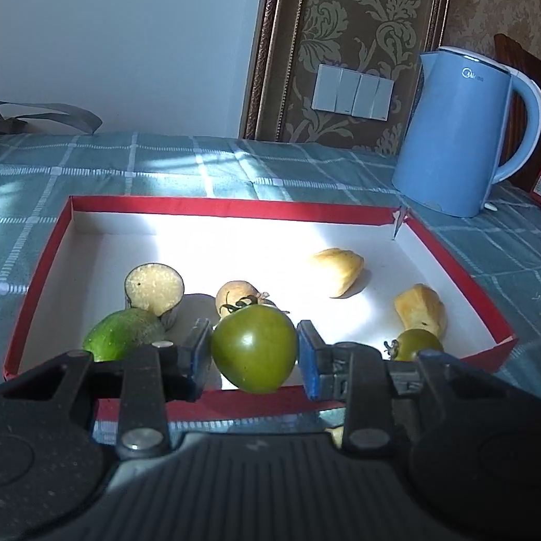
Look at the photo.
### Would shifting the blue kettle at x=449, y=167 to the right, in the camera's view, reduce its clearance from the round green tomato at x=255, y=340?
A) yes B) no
B

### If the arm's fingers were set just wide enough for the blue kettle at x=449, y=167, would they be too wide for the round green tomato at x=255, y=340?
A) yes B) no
A

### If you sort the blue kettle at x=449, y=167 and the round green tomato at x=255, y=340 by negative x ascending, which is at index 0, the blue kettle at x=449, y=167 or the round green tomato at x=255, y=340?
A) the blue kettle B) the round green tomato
A

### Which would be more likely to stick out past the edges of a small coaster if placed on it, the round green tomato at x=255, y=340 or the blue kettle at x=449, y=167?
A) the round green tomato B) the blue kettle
B

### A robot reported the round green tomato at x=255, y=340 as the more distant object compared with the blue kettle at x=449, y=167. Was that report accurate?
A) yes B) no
B

